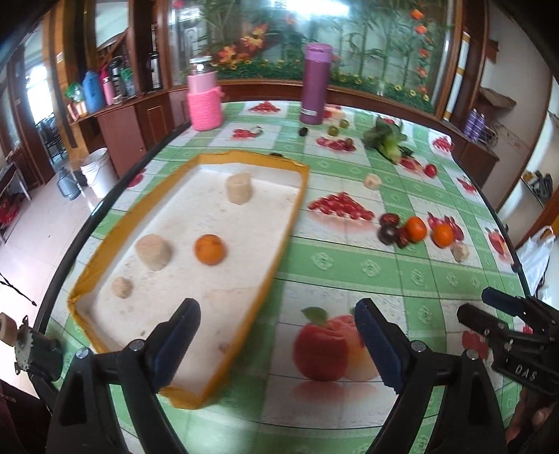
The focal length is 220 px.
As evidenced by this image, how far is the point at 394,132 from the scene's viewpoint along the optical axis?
0.400m

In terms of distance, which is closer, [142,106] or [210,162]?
[210,162]

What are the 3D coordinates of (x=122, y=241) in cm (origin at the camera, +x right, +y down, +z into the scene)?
(-19.1, 1.5, 21.3)

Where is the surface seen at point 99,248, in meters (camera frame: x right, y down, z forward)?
(-0.201, 0.020, 0.178)

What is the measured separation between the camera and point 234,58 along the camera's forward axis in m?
0.983

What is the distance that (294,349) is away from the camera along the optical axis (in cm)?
16.6

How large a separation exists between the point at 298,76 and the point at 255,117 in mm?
837

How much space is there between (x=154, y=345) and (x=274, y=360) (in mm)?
125

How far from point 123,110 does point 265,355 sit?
1595 mm

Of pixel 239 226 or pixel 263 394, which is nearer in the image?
pixel 263 394

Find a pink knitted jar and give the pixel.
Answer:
(204, 99)

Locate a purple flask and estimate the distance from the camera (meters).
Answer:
(314, 84), 0.430 meters

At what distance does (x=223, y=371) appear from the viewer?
113 millimetres

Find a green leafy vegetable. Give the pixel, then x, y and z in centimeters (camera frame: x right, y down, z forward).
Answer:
[387, 141], at (23.4, -18.8, 40.2)

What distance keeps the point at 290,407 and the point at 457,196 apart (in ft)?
1.662

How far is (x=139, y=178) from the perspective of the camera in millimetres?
328

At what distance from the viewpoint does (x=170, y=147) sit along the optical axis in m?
0.406

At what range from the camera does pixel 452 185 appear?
391mm

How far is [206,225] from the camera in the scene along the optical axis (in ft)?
0.847

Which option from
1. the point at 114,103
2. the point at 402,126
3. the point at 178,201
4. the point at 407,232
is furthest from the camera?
the point at 114,103
